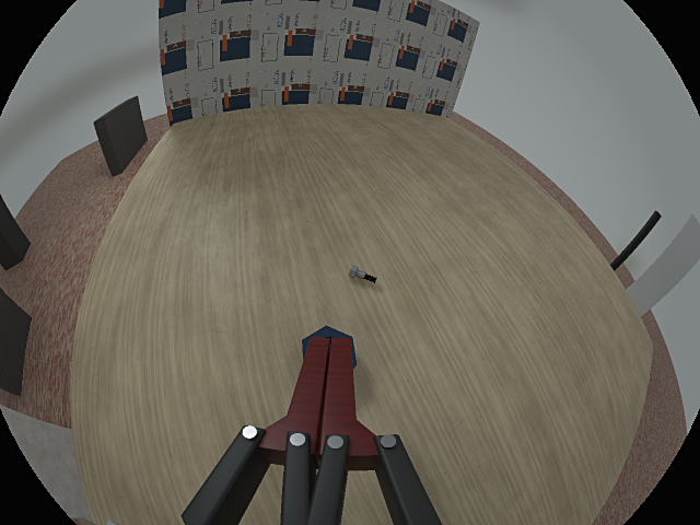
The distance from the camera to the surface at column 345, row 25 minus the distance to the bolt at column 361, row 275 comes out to 190 millimeters.
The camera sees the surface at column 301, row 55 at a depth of 420 millimeters.
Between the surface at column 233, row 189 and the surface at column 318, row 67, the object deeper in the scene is the surface at column 318, row 67.
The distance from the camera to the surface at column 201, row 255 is 186 millimeters.
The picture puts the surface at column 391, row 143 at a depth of 400 millimeters.
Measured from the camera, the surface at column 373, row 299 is 185 millimeters away.
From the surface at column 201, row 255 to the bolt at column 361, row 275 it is 145 millimeters.
